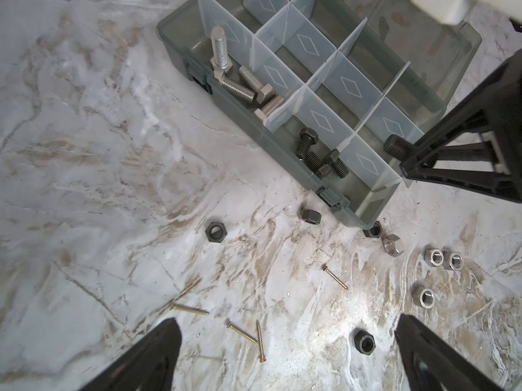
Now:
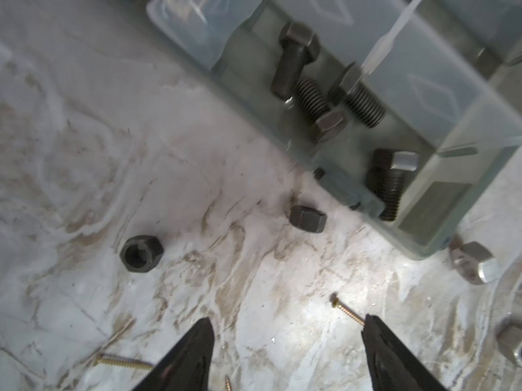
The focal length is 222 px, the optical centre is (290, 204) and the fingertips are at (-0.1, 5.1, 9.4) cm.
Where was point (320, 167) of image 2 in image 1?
[322, 185]
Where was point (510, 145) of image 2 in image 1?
[396, 183]
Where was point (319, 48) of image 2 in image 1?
[317, 139]
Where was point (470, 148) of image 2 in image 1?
[383, 186]
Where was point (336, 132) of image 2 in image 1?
[326, 176]
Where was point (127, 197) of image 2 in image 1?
[209, 200]
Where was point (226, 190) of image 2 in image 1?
[266, 201]
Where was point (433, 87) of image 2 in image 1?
[367, 159]
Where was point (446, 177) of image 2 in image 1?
[375, 199]
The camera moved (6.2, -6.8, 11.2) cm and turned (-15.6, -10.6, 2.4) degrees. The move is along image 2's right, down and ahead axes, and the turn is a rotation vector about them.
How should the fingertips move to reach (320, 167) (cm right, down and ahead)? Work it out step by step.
In image 1: (322, 185)
Lens distortion: small
Without the rotation = (322, 185) rotated by (15.6, 10.6, -2.4) degrees = (367, 116)
Parallax in y = 116 − 167 = -51 px
Pixels from centre = 116 − 204 = -88 px
Depth = (focal length × move down − pixels from centre × move ahead) / parallax = (222 × (-6.8) − (-88) × 11.2) / (-51) = (-1509.6 − (-985.6)) / (-51) = -524 / (-51) = 10.3 cm
Right of the camera = (x − centre x) × depth / focal length = (320 − 290) × 10.3 / 222 = 1.4 cm
Down from the camera = (y − centre y) × depth / focal length = (167 − 204) × 10.3 / 222 = -1.7 cm
Offset = (right, down, depth) − fingertips = (1.4, -1.7, 10.3) − (-0.1, 5.1, 9.4) = (1.5, -6.8, 0.9) cm
If I closed now, would that point be between the fingertips? no
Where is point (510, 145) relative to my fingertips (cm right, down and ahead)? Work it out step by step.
In image 1: (396, 183)
Lens distortion: small
Without the rotation = (396, 183) rotated by (15.6, 10.6, -2.4) degrees = (460, 105)
Parallax in x = 460 − 510 = -50 px
Pixels from centre = 460 − 290 = 170 px
Depth = (focal length × move right − pixels from centre × move ahead) / parallax = (222 × 6.2 − 170 × 11.2) / (-50) = (1376.4 − 1904) / (-50) = -527.6 / (-50) = 10.6 cm
Right of the camera ≈ 10.5 cm
Down from the camera ≈ -2.6 cm
Offset = (right, down, depth) − fingertips = (10.5, -2.6, 10.6) − (-0.1, 5.1, 9.4) = (10.6, -7.7, 1.2) cm
If I closed now, would that point be between the fingertips? no
